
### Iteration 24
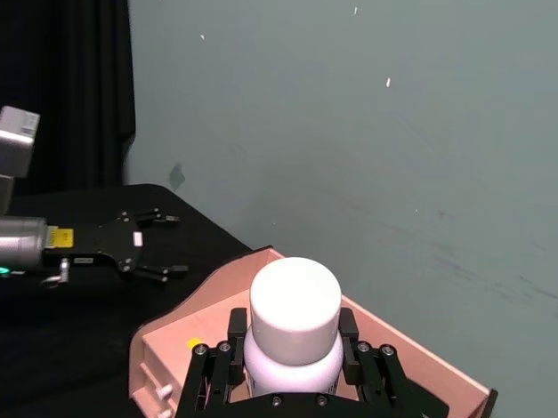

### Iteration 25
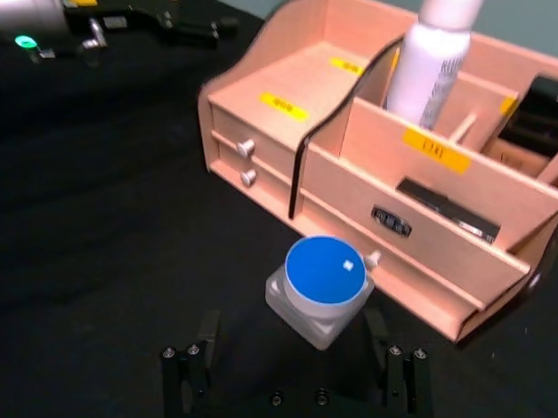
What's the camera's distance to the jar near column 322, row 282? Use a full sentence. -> The jar near column 322, row 282 has a depth from the camera of 22.5 cm.
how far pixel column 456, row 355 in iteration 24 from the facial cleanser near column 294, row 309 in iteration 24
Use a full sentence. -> The estimated distance from the facial cleanser near column 294, row 309 in iteration 24 to pixel column 456, row 355 in iteration 24 is 45.2 cm.
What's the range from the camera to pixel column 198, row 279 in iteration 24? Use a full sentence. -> In camera coordinates, pixel column 198, row 279 in iteration 24 has a depth of 59.0 cm.
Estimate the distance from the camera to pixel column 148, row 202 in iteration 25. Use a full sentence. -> Pixel column 148, row 202 in iteration 25 lies at roughly 33.2 cm from the camera.
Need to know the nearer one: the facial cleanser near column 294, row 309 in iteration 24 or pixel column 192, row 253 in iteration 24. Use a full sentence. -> Comparing the facial cleanser near column 294, row 309 in iteration 24 with pixel column 192, row 253 in iteration 24, the nearer to the camera is the facial cleanser near column 294, row 309 in iteration 24.
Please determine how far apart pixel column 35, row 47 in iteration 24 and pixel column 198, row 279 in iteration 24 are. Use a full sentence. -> The Euclidean distance from pixel column 35, row 47 in iteration 24 to pixel column 198, row 279 in iteration 24 measures 73.9 cm.
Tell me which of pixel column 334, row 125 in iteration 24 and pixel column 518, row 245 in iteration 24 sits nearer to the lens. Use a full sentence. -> Out of pixel column 334, row 125 in iteration 24 and pixel column 518, row 245 in iteration 24, closest to the camera is pixel column 518, row 245 in iteration 24.
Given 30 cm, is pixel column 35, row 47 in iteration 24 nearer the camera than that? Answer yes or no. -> No
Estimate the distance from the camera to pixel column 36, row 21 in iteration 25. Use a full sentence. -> From where the picture was taken, pixel column 36, row 21 in iteration 25 is about 28.0 cm away.
